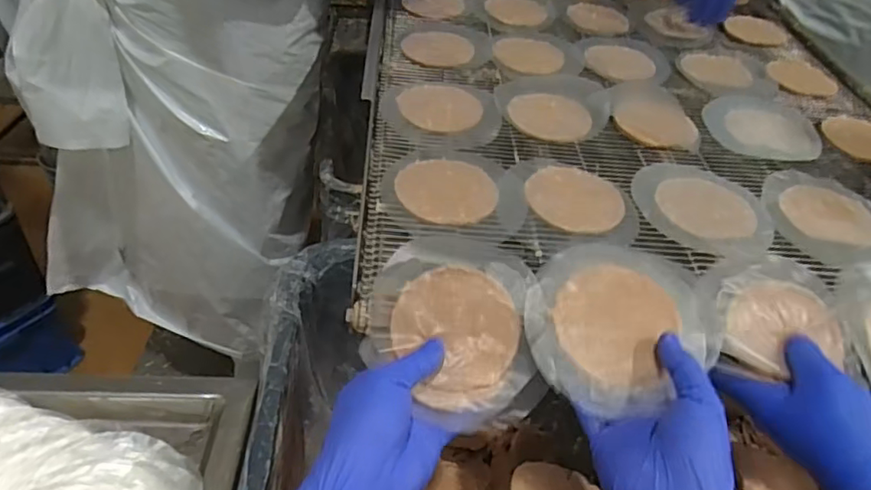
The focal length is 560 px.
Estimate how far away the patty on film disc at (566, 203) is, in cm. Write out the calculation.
Edge pixels: (518, 231), (638, 230)
True span ≈ 10.4 cm
Span in pixels = √((638 − 518)² + (231 − 230)²) = 120 px
Distance = focal length × true span ÷ span in pixels = 560 × 10.4 ÷ 120 = 48.5 cm
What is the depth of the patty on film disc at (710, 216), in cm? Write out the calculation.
Edge pixels: (630, 184), (773, 236)
True span ≈ 13.7 cm
Span in pixels = √((773 − 630)² + (236 − 184)²) = 152 px
Distance = focal length × true span ÷ span in pixels = 560 × 13.7 ÷ 152 = 50.5 cm
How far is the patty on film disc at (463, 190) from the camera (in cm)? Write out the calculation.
Edge pixels: (382, 185), (527, 205)
True span ≈ 12.6 cm
Span in pixels = √((527 − 382)² + (205 − 185)²) = 146 px
Distance = focal length × true span ÷ span in pixels = 560 × 12.6 ÷ 146 = 48.3 cm
